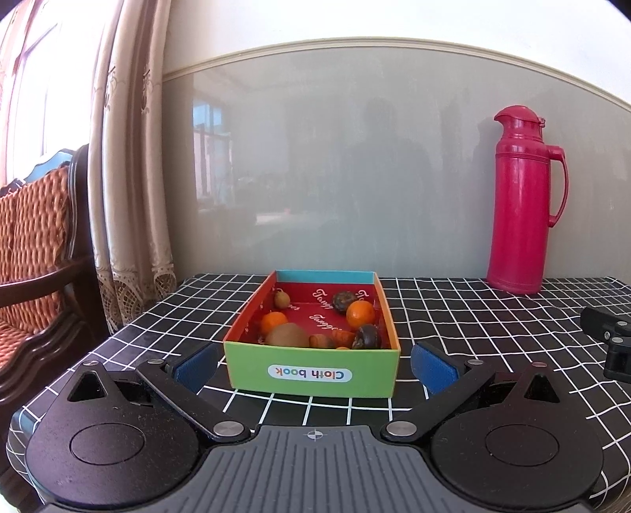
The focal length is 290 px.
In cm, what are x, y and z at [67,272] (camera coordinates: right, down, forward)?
(-61.0, 0.0, 53.4)

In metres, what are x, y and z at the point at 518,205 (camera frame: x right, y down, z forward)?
(0.395, -0.130, 0.463)

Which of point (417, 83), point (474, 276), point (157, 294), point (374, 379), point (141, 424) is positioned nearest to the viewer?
point (141, 424)

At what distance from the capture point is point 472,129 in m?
0.530

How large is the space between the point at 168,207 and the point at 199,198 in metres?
0.100

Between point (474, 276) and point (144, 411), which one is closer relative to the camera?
point (144, 411)

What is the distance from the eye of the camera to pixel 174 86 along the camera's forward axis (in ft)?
1.969

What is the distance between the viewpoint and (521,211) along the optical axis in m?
0.462

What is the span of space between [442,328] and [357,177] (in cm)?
36.9

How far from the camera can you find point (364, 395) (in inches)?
10.44

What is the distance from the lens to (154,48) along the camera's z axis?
0.486m

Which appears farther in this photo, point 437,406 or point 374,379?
point 374,379

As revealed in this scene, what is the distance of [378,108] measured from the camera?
0.555 metres

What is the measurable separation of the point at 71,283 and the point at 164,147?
0.436 meters

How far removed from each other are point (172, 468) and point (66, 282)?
0.761 metres

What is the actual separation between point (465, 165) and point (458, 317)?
1.145ft

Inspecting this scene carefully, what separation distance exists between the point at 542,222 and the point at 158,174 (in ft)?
2.785

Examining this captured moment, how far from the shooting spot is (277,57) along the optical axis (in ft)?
1.799

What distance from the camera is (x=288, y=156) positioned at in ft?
2.026

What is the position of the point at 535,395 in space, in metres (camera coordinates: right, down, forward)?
(0.073, 0.041, 0.071)

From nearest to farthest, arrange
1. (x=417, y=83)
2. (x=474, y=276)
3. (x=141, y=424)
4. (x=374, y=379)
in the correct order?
(x=141, y=424), (x=374, y=379), (x=417, y=83), (x=474, y=276)

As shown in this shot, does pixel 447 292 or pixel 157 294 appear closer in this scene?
pixel 447 292

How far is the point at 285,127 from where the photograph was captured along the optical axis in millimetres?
599
